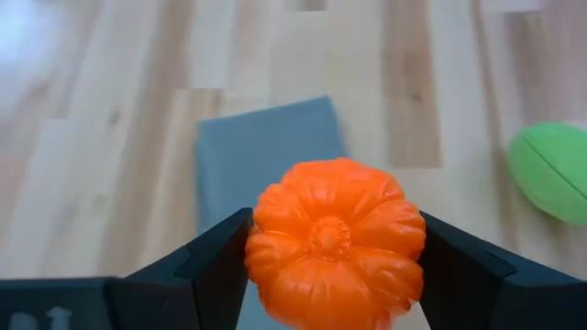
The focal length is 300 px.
Estimate the distance from the camera to the orange pumpkin-shaped toy at column 332, row 240.
Options: 10.7 centimetres | 7.4 centimetres
7.4 centimetres
Please tell me whether the point at column 286, row 272 or the point at column 98, row 226 is farther from the camera.
Options: the point at column 98, row 226 | the point at column 286, row 272
the point at column 98, row 226
The point at column 249, row 263 and the orange pumpkin-shaped toy at column 332, row 240: distance?
Options: 2.2 centimetres | 4.3 centimetres
2.2 centimetres
